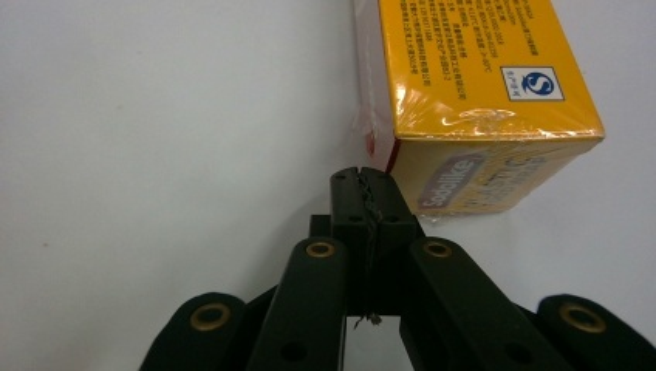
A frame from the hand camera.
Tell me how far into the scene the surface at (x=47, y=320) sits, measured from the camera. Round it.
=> about 11 centimeters
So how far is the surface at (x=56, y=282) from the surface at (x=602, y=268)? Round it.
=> about 20 centimeters
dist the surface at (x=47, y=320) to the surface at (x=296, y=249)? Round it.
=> about 11 centimeters
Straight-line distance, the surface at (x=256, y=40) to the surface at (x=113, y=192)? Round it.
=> about 10 centimeters
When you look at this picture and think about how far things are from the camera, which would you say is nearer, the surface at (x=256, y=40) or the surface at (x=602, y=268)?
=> the surface at (x=602, y=268)
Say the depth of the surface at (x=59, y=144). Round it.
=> about 14 centimeters
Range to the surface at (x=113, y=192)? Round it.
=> about 13 centimeters
